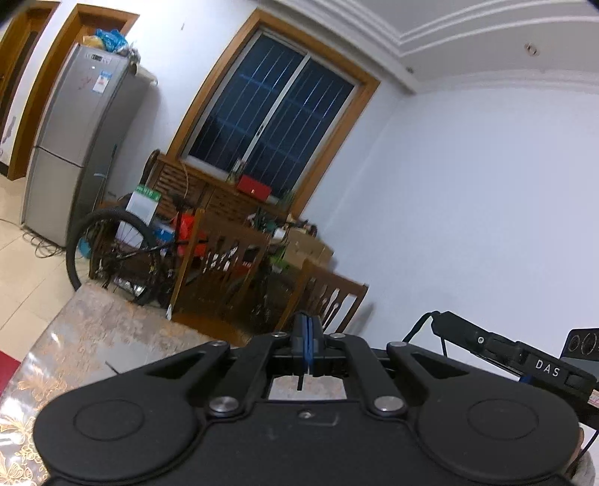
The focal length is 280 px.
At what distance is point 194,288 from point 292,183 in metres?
1.39

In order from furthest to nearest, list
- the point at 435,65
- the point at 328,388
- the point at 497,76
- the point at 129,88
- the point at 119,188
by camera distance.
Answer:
1. the point at 119,188
2. the point at 435,65
3. the point at 129,88
4. the point at 497,76
5. the point at 328,388

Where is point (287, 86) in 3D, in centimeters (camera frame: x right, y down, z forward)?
(-17.2, -148.3, 211.0)

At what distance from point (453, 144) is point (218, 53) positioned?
1.89 meters

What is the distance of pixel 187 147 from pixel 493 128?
2255 mm

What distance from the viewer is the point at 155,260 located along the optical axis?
1.46 meters

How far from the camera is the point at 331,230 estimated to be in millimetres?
2389

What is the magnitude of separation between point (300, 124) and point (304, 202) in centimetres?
71.7

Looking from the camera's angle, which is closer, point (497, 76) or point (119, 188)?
point (497, 76)

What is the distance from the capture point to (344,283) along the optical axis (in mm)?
1436

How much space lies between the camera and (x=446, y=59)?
4.552 ft

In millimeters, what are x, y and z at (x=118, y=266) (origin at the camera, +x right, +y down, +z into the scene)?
(-1108, 63, 1376)

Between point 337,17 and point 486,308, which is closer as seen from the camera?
point 486,308

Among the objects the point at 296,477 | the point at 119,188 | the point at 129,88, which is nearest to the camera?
the point at 296,477

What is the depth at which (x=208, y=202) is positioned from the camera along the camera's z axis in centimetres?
215.4

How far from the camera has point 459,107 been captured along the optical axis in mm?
1480

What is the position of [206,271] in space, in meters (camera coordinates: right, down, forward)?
(-0.613, 0.094, 1.623)

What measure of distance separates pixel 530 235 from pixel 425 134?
1.17m

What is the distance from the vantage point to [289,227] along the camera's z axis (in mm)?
2200

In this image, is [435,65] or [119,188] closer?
[435,65]

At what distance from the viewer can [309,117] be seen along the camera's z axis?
2.29m

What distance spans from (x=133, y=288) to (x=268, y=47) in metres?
2.18

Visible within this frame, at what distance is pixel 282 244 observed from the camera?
205.5 cm
